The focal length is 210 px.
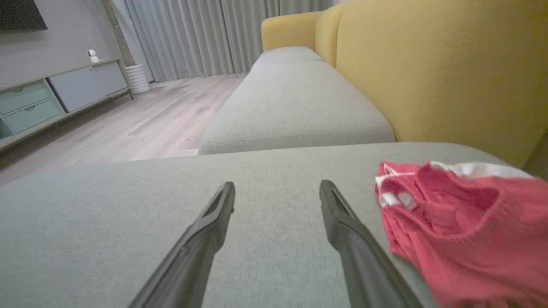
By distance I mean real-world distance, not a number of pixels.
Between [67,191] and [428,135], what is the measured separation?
754 millimetres

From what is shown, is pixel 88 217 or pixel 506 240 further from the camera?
pixel 88 217

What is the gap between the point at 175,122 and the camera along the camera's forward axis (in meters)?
1.740

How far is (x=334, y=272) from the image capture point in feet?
0.640

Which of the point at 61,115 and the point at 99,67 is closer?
the point at 61,115

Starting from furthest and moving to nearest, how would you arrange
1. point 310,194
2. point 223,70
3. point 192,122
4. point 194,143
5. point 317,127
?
point 223,70
point 192,122
point 194,143
point 317,127
point 310,194

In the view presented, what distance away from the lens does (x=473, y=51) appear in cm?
37.1

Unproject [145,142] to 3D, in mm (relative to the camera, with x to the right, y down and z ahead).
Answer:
(-902, -205, 1473)

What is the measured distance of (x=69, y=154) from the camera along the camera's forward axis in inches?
57.93

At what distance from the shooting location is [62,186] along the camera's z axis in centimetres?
38.7

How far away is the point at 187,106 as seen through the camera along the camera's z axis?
2.094 meters

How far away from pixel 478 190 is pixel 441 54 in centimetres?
38.4

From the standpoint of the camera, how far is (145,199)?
1.024 feet

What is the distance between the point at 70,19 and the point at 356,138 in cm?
330.1

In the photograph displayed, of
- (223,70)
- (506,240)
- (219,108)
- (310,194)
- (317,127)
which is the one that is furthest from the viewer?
(223,70)

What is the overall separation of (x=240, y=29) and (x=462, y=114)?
3.438m

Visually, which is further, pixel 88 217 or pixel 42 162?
pixel 42 162

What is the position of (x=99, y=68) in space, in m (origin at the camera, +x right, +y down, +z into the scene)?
(-1.847, -1.087, 2.155)

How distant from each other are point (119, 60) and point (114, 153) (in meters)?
1.768

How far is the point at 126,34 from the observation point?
9.743 feet

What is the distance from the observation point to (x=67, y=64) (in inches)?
83.40

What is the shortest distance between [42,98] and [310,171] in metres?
2.432

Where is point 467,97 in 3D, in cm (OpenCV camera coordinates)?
(39.4, -15.1, 41.5)
